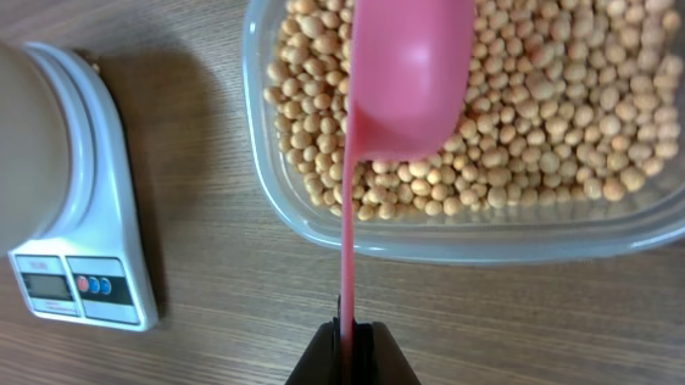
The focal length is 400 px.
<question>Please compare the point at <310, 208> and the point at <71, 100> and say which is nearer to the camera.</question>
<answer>point at <310, 208></answer>
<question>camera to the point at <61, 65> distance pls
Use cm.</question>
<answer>27.7</answer>
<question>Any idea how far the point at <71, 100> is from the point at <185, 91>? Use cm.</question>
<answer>7.4</answer>
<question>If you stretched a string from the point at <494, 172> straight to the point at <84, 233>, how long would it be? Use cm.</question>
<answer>29.1</answer>
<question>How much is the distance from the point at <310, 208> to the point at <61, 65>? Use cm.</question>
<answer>23.7</answer>
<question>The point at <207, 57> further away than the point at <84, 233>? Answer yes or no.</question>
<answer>No</answer>
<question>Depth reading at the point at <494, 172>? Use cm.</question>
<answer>14.9</answer>
